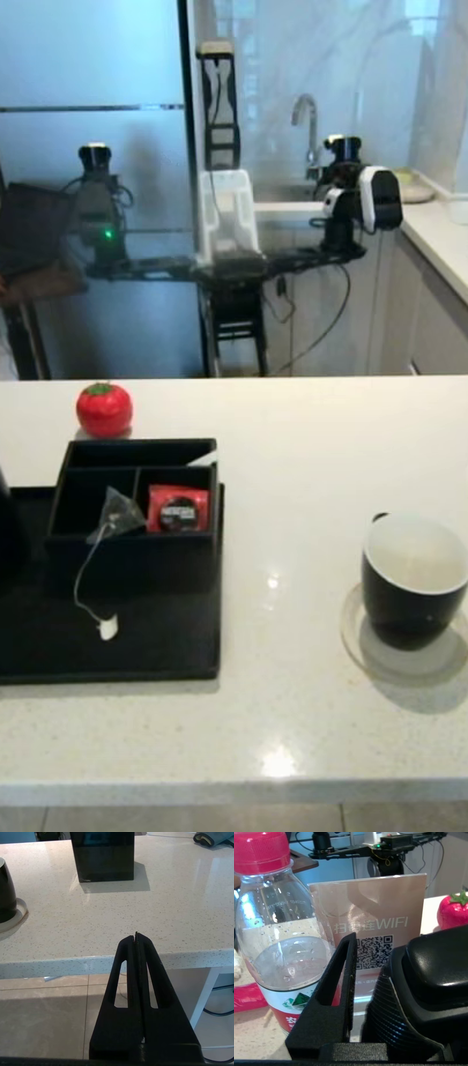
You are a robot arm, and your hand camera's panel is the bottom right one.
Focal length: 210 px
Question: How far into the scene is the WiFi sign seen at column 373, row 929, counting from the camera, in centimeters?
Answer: Roughly 21.1 cm.

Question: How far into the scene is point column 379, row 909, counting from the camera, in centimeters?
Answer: Roughly 19.7 cm.

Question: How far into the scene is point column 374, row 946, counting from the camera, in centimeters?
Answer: Roughly 22.5 cm.

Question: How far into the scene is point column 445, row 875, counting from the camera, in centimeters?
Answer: Roughly 155.4 cm.

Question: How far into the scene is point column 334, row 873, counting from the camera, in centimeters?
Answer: Roughly 157.3 cm.

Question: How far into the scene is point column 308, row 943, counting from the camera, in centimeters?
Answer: Roughly 14.0 cm.

